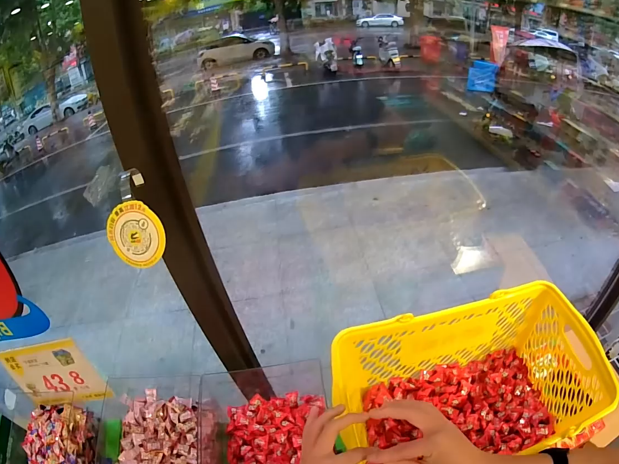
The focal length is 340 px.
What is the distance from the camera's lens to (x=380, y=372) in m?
0.645

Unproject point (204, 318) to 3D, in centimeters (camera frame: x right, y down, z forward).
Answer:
(-20.8, 16.6, 62.8)

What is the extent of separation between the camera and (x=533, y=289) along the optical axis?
0.554m

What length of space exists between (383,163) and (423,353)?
63.0 cm

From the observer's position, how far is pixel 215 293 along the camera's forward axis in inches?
24.27

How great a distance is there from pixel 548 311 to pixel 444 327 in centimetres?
23.8

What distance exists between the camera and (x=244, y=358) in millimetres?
735

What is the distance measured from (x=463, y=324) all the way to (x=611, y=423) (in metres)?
0.615

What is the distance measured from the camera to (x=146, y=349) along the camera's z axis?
204.5 centimetres

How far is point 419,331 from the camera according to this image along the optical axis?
58.0 cm

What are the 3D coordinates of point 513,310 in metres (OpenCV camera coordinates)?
(0.410, 0.155, 0.584)

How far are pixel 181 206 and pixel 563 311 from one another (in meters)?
0.721

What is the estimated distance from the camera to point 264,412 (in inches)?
26.40

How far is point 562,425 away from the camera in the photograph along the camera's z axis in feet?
1.537

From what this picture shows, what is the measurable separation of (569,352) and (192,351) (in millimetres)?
2060

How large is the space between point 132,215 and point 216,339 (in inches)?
14.57

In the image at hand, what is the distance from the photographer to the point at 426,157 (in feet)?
3.568

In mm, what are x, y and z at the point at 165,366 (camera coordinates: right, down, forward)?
(-959, 848, 1953)
